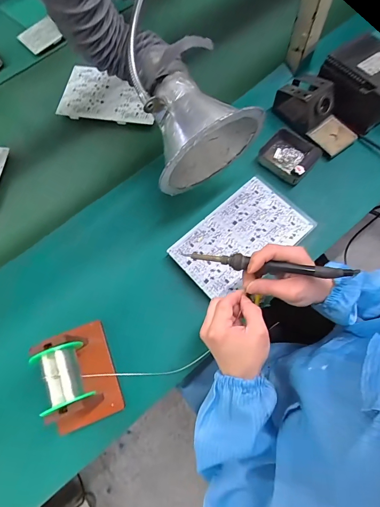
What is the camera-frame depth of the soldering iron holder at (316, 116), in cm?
54.8
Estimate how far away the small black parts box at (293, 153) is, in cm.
54.0
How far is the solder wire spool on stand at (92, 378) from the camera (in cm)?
41.5
